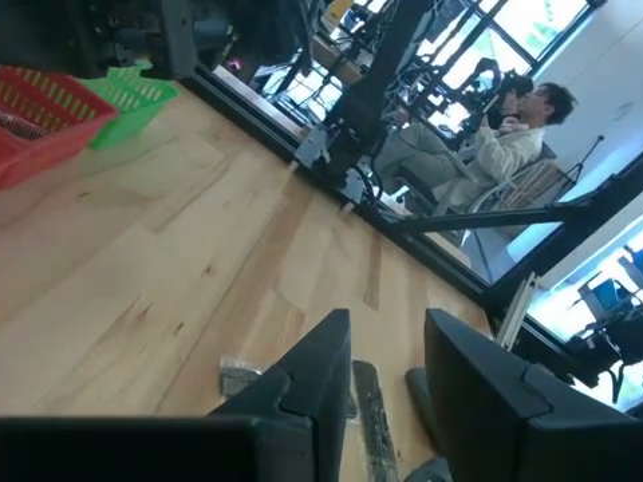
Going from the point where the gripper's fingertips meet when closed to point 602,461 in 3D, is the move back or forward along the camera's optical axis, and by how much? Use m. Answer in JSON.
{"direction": "back", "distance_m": 0.067}

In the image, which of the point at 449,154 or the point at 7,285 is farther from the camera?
the point at 449,154

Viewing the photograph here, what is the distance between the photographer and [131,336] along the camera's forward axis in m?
0.305

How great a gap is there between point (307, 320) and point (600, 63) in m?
4.085

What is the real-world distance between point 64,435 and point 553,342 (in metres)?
0.891

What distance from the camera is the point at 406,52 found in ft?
1.834

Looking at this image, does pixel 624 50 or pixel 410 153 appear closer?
pixel 410 153

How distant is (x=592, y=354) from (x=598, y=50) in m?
3.628

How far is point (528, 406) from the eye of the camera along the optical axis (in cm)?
5.8

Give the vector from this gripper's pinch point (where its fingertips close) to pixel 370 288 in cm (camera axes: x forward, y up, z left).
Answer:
(44.8, -4.1, -4.5)

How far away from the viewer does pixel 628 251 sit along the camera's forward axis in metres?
3.682

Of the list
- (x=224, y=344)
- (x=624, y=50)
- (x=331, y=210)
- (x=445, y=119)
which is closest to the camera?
(x=224, y=344)

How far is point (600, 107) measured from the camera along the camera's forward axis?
351.9cm

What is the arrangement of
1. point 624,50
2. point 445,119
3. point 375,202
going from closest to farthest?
point 375,202 → point 445,119 → point 624,50

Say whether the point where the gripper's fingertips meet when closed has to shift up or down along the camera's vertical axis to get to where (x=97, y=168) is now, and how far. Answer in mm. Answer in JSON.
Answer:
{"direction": "up", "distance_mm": 86}

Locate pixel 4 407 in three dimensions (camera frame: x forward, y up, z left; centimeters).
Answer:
(23.3, -8.6, 16.2)

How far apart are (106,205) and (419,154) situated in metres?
2.059

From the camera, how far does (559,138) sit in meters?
3.671

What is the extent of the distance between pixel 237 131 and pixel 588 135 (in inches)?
154.74

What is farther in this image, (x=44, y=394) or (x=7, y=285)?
(x=7, y=285)

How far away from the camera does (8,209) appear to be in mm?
322

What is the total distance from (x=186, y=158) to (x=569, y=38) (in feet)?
13.049

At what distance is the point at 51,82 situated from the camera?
0.381m

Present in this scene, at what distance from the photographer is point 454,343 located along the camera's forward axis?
8.1 cm

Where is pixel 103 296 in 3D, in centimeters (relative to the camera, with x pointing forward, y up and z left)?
(31.5, -3.9, 15.2)

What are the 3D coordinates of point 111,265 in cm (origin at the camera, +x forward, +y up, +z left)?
(33.8, -1.9, 15.7)

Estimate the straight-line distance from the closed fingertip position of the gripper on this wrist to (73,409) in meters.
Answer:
0.224
